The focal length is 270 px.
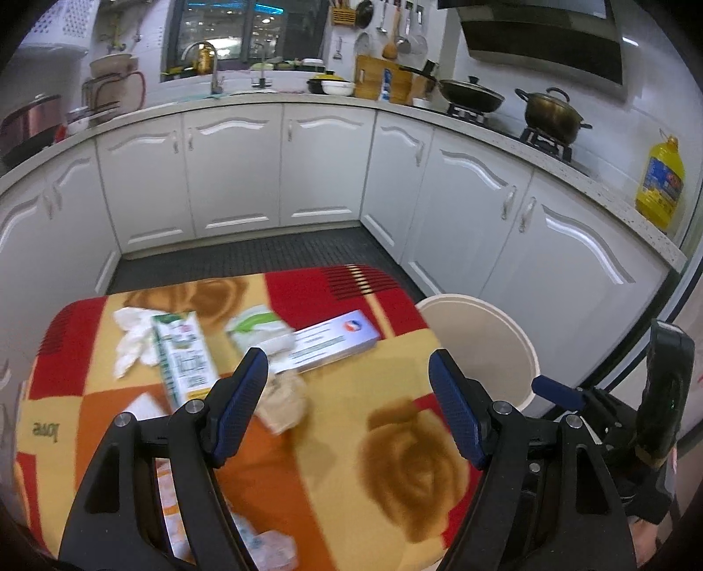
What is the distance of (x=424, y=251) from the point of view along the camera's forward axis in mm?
1077

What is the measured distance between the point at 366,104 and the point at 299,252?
32.40 inches

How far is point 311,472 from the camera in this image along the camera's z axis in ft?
0.623

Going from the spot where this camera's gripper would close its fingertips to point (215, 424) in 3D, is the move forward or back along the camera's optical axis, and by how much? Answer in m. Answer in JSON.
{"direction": "back", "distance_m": 0.063}

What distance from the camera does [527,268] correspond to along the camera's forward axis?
63.4 centimetres

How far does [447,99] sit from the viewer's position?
0.966 meters

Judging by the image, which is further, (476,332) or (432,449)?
(476,332)

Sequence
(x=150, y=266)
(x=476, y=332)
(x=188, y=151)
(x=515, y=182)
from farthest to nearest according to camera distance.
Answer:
1. (x=150, y=266)
2. (x=188, y=151)
3. (x=515, y=182)
4. (x=476, y=332)

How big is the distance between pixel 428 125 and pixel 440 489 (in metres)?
1.077

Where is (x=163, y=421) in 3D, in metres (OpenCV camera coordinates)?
(-0.061, 0.045, 0.066)

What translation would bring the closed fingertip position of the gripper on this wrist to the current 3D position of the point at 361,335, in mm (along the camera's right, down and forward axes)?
(15, 17, 159)

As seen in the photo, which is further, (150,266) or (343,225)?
(343,225)

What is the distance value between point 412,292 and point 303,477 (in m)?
1.045

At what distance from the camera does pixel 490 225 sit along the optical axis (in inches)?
29.02

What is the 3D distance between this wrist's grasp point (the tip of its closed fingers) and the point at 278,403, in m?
0.103

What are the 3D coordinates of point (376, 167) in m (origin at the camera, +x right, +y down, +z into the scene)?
(0.146, -0.613, 1.287)

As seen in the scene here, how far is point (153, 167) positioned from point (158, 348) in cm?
116.5

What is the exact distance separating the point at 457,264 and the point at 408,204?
364 millimetres

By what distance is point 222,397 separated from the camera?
0.079 meters

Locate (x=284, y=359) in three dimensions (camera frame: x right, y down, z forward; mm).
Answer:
(-61, 70, 251)

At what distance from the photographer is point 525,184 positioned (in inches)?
22.83

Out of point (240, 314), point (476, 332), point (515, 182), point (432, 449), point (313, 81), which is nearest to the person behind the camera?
point (432, 449)

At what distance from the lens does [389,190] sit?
1220 mm

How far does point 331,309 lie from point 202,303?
172mm

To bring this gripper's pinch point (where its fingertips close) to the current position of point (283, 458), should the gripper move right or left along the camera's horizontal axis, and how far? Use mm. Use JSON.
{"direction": "left", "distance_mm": 56}

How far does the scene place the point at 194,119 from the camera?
2.817 feet

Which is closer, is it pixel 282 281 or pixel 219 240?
pixel 282 281
